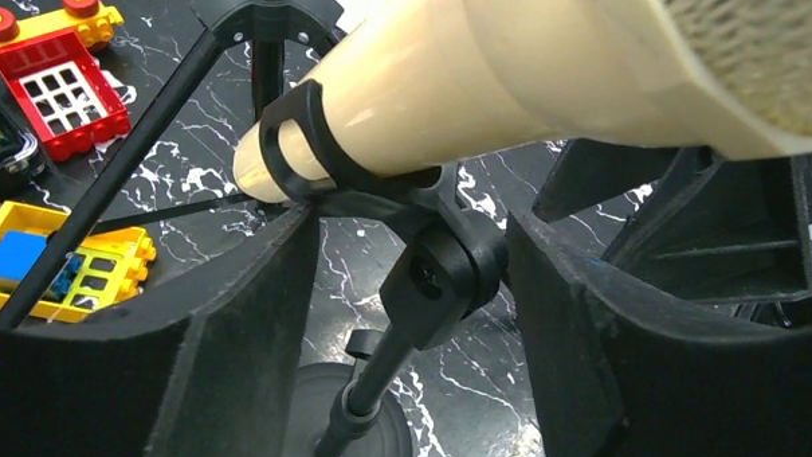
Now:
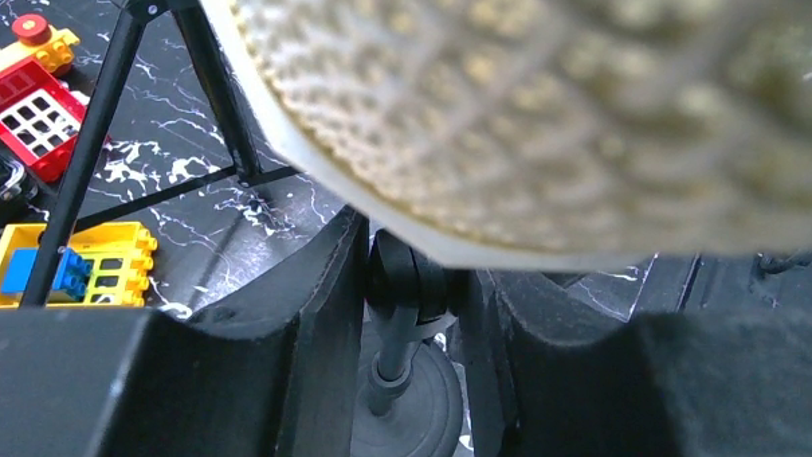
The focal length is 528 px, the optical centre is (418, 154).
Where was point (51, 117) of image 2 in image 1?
[75, 93]
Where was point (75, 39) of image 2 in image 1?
[120, 19]
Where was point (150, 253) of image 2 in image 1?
[147, 263]
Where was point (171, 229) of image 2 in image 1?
[173, 240]
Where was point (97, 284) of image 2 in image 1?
[82, 283]
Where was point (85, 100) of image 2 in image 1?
[114, 82]
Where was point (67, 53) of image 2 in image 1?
[108, 31]
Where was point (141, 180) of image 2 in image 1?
[153, 181]
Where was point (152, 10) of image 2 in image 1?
[237, 36]
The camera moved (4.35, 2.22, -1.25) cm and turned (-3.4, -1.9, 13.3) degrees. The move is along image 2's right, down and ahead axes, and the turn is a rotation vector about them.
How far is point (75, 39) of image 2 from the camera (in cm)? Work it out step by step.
In image 1: (120, 19)
Lens distortion: small
Without the rotation = (120, 19) rotated by (3.4, 1.9, -13.3) degrees = (113, 59)
Disparity in x = 113 - 75 = 38 px
Pixels from centre = 113 - 418 = -305 px
Depth = (focal length × move right - pixels from centre × move ahead) / disparity = (528 × 4.35 - (-305) × (-1.25)) / 38 = (2296.8 - 381.25) / 38 = 1915.55 / 38 = 50.4 cm
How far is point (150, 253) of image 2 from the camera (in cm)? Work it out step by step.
In image 1: (147, 263)
Lens distortion: small
Without the rotation = (147, 263) rotated by (3.4, 1.9, -13.3) degrees = (200, 285)
Disparity in x = 200 - 150 = 50 px
Pixels from centre = 200 - 418 = -218 px
Depth = (focal length × move right - pixels from centre × move ahead) / disparity = (528 × 4.35 - (-218) × (-1.25)) / 50 = (2296.8 - 272.5) / 50 = 2024.3 / 50 = 40.5 cm
